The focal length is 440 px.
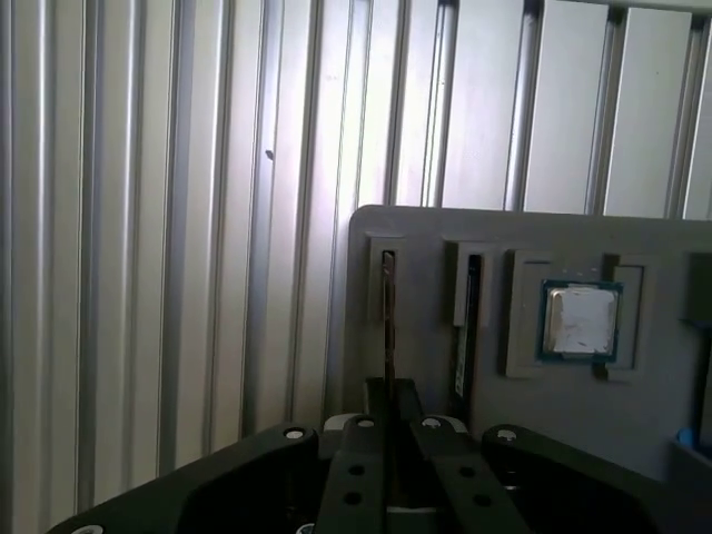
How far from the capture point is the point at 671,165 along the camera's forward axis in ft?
0.68

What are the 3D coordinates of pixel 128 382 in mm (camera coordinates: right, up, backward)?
(-111, -54, -212)

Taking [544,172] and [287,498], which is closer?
[287,498]

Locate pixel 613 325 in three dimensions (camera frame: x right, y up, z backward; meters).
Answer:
(0.114, -0.024, -0.194)

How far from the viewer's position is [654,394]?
0.21 m

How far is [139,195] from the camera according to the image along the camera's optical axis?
20.4 cm

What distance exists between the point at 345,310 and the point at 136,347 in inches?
4.06

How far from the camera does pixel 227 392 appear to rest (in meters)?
0.21

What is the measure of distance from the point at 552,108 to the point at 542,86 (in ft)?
0.04

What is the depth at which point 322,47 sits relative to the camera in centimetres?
19.9

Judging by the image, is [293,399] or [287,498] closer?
[287,498]

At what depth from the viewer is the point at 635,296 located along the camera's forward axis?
0.639 ft

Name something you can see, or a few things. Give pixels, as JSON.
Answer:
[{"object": "ram", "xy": [386, 316]}]

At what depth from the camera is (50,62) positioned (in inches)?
7.76

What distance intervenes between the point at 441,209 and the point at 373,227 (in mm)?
32

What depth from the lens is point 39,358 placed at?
21.0 cm

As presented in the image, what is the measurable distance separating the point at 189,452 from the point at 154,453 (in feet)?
0.06

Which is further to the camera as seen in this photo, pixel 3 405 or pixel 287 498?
pixel 3 405
